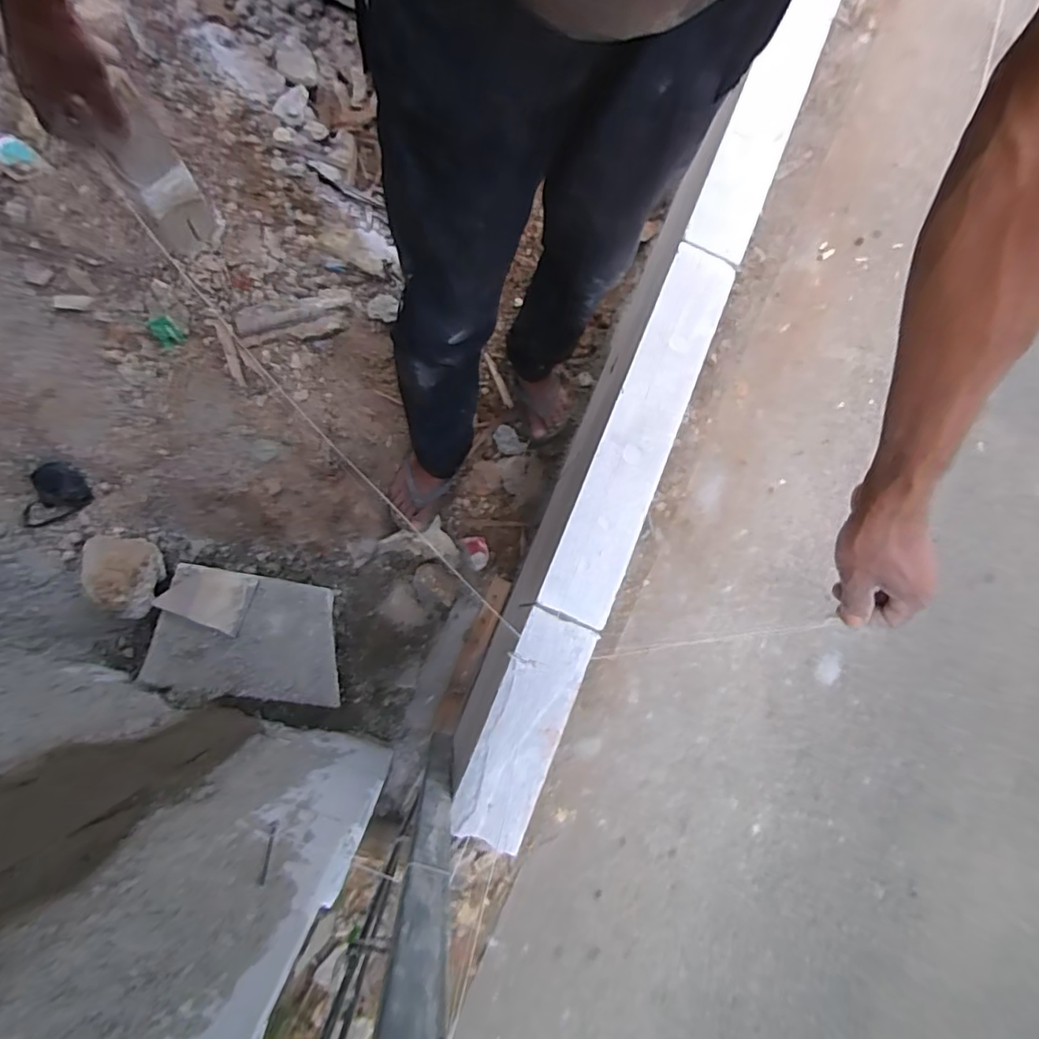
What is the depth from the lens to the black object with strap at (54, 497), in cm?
89.7
